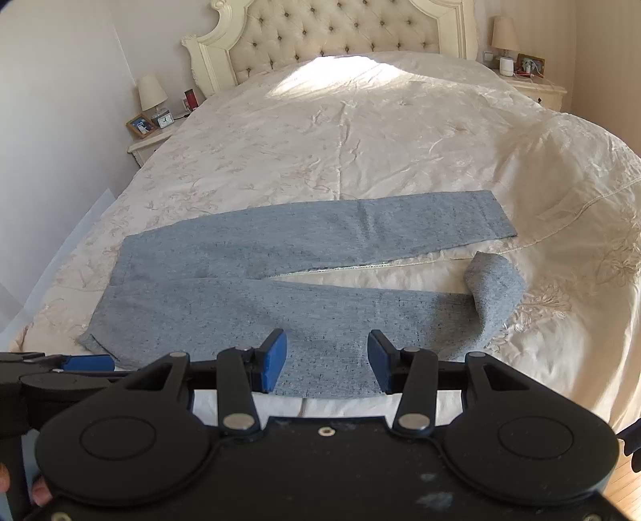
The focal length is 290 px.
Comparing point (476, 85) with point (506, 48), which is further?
point (506, 48)

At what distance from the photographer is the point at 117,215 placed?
0.763m

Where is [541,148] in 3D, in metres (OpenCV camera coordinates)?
(0.493, -0.261, 0.526)

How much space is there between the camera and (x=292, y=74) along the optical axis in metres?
1.370

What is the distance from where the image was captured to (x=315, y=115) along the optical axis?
1022 millimetres

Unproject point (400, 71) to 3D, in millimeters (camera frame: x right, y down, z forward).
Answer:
(348, -929, 1218)

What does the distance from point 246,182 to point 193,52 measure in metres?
1.541

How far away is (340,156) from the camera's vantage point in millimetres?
759

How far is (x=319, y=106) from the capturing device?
1097 millimetres

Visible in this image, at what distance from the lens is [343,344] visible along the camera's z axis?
38.6cm

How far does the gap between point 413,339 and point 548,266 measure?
0.898ft

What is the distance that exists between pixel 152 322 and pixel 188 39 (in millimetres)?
1920

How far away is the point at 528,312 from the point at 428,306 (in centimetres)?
16.0

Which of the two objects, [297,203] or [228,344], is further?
[297,203]

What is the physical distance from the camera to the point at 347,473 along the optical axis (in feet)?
0.140

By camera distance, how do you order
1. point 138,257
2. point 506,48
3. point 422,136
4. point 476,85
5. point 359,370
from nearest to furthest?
point 359,370, point 138,257, point 422,136, point 476,85, point 506,48

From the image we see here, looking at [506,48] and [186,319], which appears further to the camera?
[506,48]

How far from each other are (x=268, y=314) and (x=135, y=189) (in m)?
0.823

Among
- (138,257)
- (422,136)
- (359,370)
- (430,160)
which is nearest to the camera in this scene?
(359,370)

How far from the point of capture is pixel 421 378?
0.240ft

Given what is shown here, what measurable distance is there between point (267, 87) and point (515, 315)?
1.524m

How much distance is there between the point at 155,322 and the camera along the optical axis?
0.457 metres

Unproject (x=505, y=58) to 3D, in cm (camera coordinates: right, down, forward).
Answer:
(110.8, -127.2, 130.3)
